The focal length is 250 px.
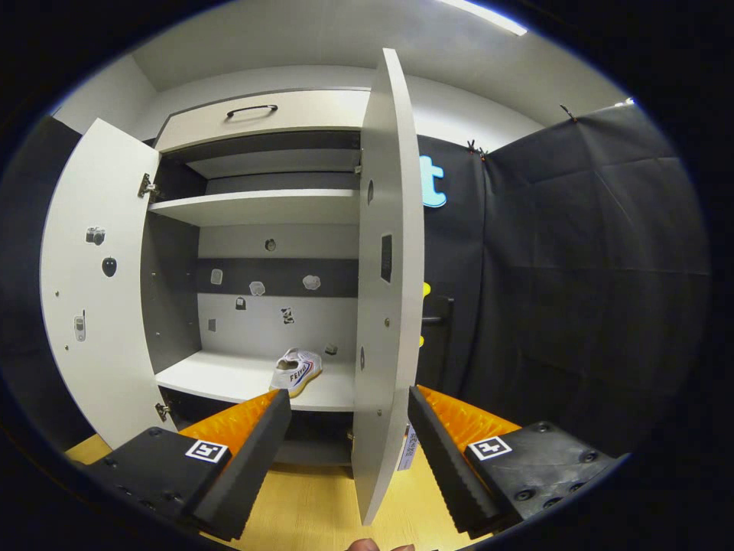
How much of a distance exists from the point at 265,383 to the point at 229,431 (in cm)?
46.8

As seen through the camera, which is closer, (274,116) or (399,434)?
(399,434)

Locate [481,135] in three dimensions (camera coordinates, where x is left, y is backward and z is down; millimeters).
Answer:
(-686, -1098, -924)

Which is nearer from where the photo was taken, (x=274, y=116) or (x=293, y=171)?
(x=274, y=116)

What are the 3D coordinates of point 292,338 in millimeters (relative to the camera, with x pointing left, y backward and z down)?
(216, -672, 210)

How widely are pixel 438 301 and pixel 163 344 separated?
0.992 m

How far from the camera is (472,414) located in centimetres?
9.4

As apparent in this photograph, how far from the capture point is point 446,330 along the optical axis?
101.9cm

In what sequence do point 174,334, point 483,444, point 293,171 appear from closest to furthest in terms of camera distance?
point 483,444
point 174,334
point 293,171

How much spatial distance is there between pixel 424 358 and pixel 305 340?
0.577m

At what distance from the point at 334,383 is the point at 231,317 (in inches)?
15.12

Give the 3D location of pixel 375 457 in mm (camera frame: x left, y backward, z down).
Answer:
(-14, -191, 216)

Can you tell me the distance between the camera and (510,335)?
0.860m

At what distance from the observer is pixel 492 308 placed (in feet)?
3.239

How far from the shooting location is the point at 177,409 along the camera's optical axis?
16.06 inches

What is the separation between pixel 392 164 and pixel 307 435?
2.235ft

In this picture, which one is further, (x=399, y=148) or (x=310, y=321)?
(x=310, y=321)

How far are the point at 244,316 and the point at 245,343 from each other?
3.74 inches

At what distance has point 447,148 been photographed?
1041 millimetres

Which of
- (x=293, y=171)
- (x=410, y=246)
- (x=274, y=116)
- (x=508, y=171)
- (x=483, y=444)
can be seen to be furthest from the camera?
(x=508, y=171)

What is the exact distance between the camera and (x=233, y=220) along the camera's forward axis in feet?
1.873

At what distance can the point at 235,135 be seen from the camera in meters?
0.367

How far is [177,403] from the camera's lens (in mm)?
418
